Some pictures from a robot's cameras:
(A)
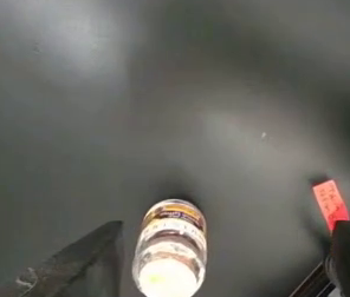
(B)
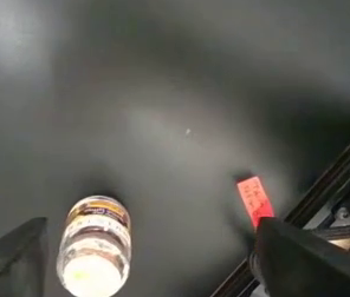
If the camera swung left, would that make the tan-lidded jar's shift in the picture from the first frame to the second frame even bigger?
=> no
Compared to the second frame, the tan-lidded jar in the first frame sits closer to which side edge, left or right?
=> right
